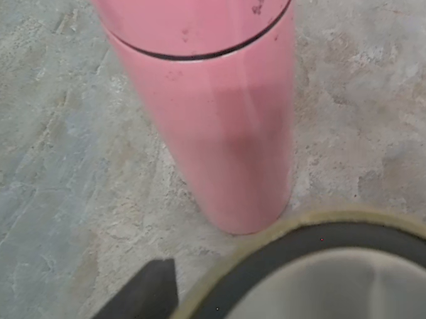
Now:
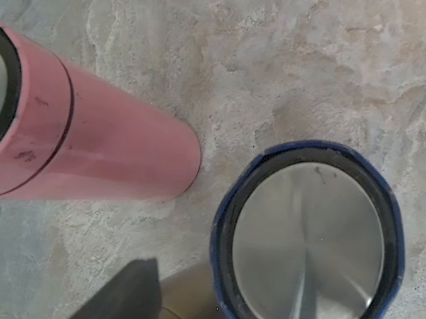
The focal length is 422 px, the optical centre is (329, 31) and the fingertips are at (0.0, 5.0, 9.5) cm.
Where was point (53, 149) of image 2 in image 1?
[271, 21]
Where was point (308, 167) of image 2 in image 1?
out of view
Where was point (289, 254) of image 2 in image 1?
out of view
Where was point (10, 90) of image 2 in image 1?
out of view
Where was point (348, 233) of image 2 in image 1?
out of view
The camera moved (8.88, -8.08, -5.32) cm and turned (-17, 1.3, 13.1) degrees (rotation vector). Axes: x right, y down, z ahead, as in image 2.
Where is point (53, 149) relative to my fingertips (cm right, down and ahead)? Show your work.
In image 1: (271, 21)
Lens distortion: small
Without the rotation = (271, 21) rotated by (17, -1.3, -13.1) degrees = (243, -92)
Shift in y = -92 - 149 = -241 px
Pixels from centre = -92 - 31 = -123 px
Depth = (focal length * move down - pixels from centre * move ahead) / shift = (422 * (-8.08) - (-123) * (-5.32)) / (-241) = (-3409.76 - 654.36) / (-241) = -4064.12 / (-241) = 16.9 cm
Right of the camera: about -11.0 cm
Down from the camera: about 4.4 cm
From the fingertips = (right, down, depth) - fingertips = (-11.0, 4.4, 16.9) - (0.0, 5.0, 9.5) = (-11.0, -0.6, 7.4) cm
Between the fingers? no
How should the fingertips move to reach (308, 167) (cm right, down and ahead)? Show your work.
In image 1: out of view, so can't triangulate
Depth: about 14.3 cm
Right of the camera: about -0.7 cm
Down from the camera: about 4.3 cm
From the fingertips = (right, down, depth) - fingertips = (-0.7, 4.3, 14.3) - (0.0, 5.0, 9.5) = (-0.7, -0.7, 4.8) cm
Between the fingers? no
